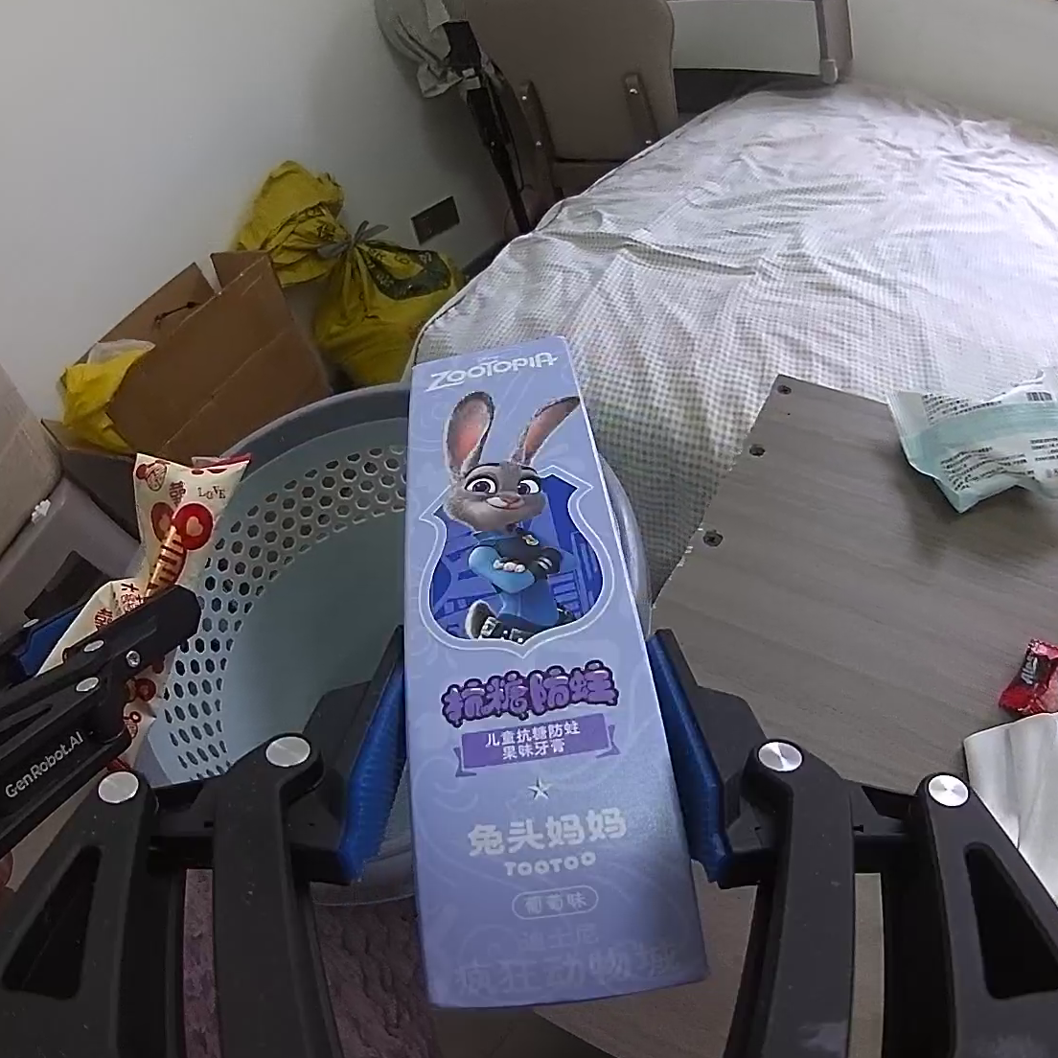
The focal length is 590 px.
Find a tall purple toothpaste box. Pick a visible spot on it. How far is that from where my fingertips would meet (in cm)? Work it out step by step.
Where the fingertips would meet: at (539, 656), depth ≈ 12.9 cm
Tall purple toothpaste box: at (546, 823), depth ≈ 7.9 cm
Forward = object depth − fingertip depth = 7.9 − 12.9 = -5.0 cm
Right of the fingertips ≈ 0.1 cm
Down from the fingertips ≈ 1.3 cm
Straight-line distance = √(forward² + right² + down²) = √((-5.0)² + 0.1² + 1.3²) = 5.2 cm
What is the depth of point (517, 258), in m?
0.672
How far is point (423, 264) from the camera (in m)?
1.252
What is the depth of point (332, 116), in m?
1.153
